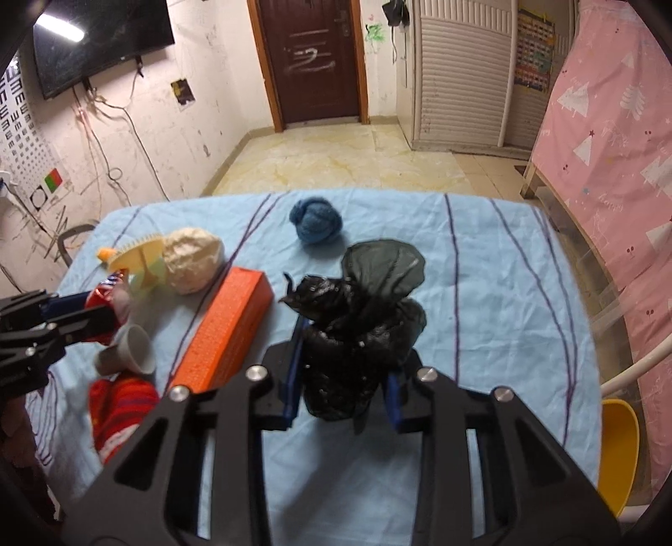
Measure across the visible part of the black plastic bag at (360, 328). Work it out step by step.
Real size ≈ 4.6 cm
Edges: (304, 342), (424, 313)
Size in pixels = √((424 - 304)² + (342 - 313)²) = 123 px
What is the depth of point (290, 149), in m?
1.930
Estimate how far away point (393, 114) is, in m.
2.081
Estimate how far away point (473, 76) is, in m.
1.220
